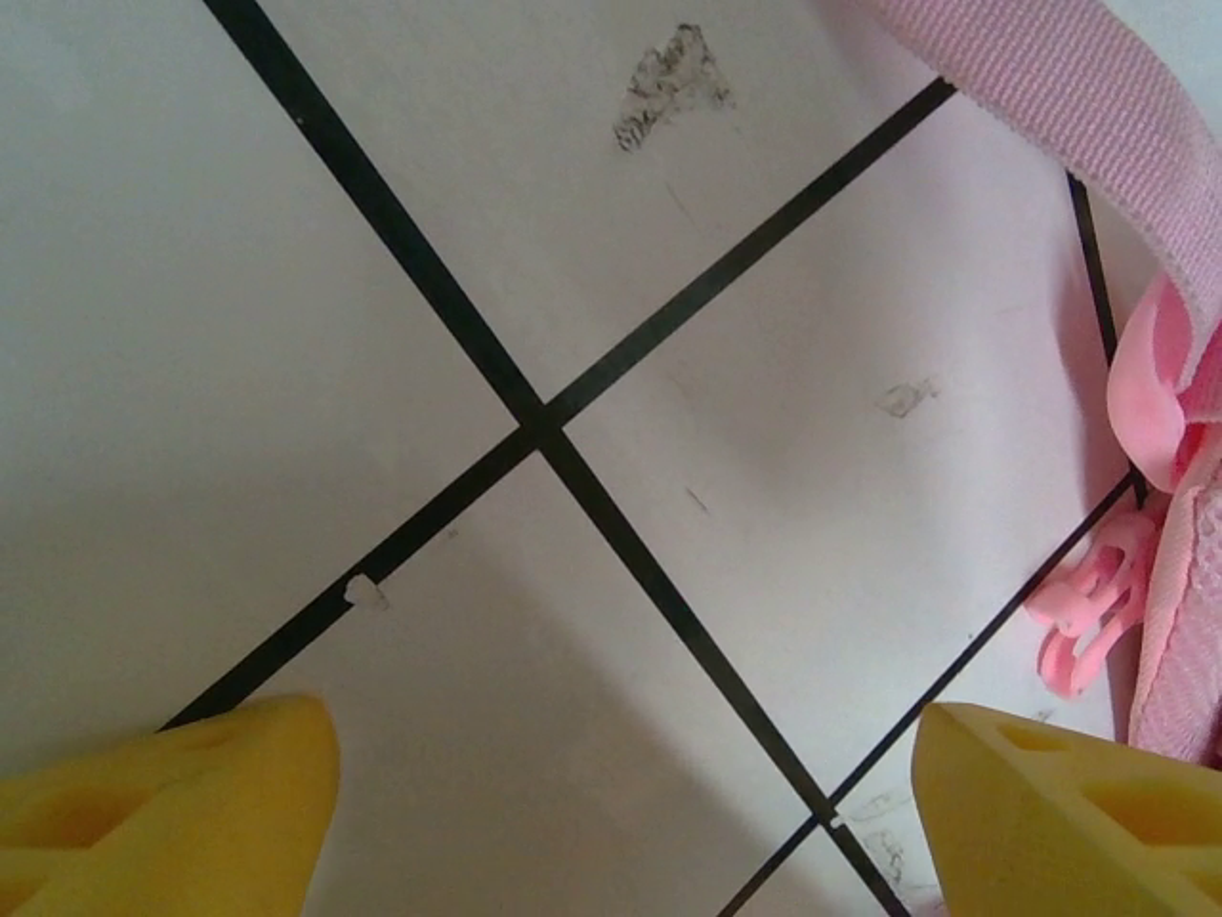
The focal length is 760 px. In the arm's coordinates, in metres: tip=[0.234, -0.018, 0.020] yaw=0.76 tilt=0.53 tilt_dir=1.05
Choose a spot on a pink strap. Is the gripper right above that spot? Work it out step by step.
Pink strap: at (1070, 88)
Spot straight below the gripper: (565, 676)
Offset right in the picture ≈ 0.067 m
Offset up in the picture ≈ 0.078 m
Picture right, in the arm's axes = (cos(yaw), sin(yaw)) = (cos(0.76), sin(0.76)) = (0.725, 0.689)
Picture up, in the arm's axes = (-sin(yaw), cos(yaw)) = (-0.689, 0.725)
Move = offset right × picture right + offset up × picture up = 0.067 × (0.725, 0.689) + 0.078 × (-0.689, 0.725) = (-0.005, 0.103) m
Goal = tip + move = (0.234, -0.018) + (-0.005, 0.103) = (0.229, 0.085) m
Distance to move = √((-0.005)² + 0.103²) = 0.103 m
Lined up (within 0.02 m)? 0.103 ≥ 0.02, so no
